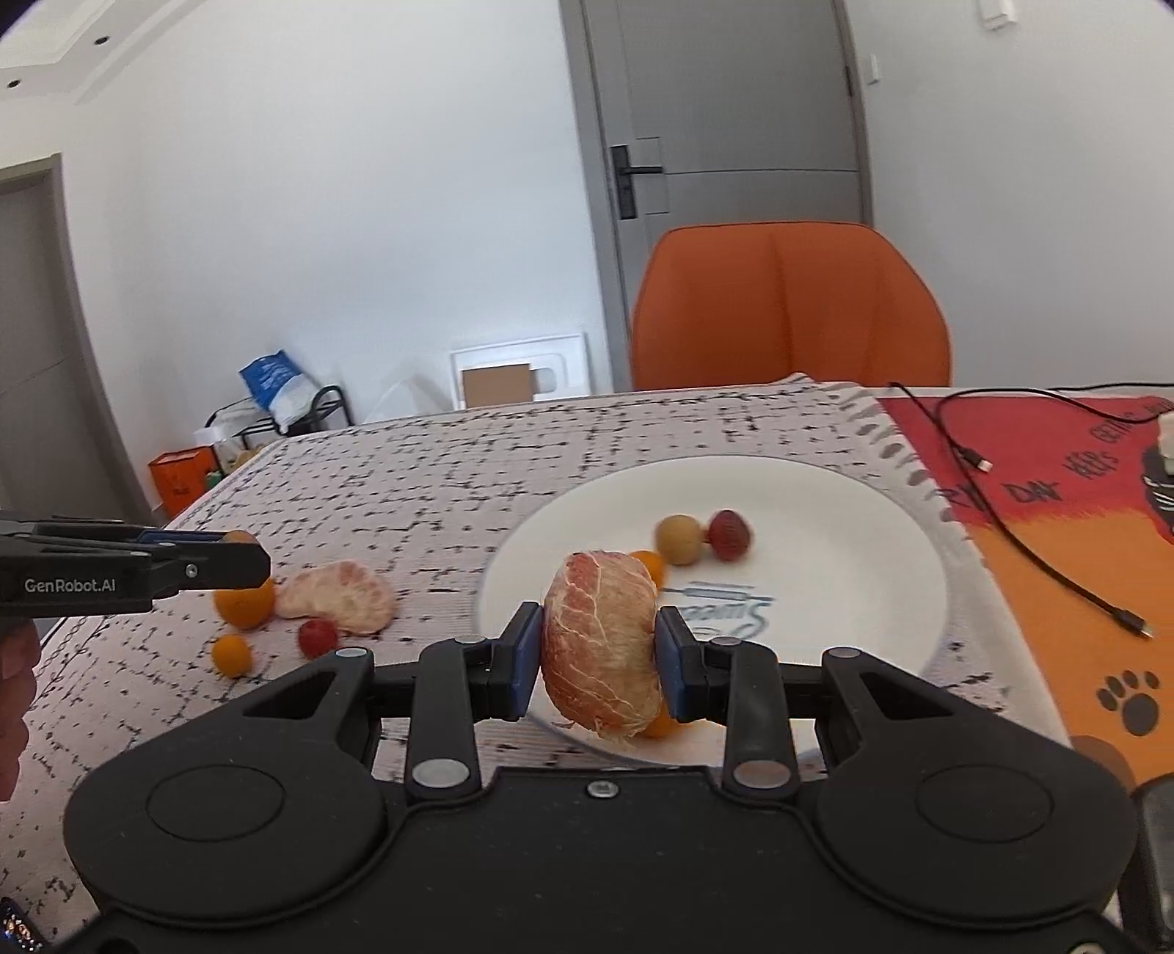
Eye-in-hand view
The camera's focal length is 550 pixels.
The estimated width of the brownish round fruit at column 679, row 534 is 2.5 cm.
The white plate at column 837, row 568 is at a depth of 25.1 cm.
